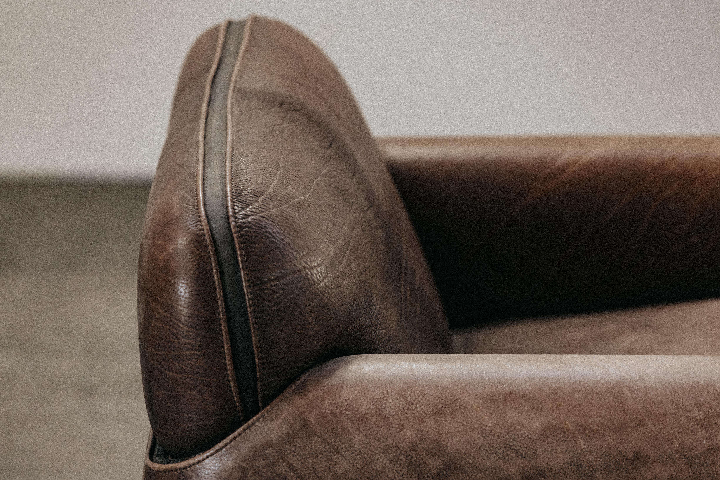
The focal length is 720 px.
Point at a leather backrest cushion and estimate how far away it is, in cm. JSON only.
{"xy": [282, 240], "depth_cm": 74.0}
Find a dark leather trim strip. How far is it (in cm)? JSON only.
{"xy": [222, 225], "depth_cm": 72.0}
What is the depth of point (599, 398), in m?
0.690
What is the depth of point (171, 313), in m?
0.709
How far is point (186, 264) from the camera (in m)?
0.708
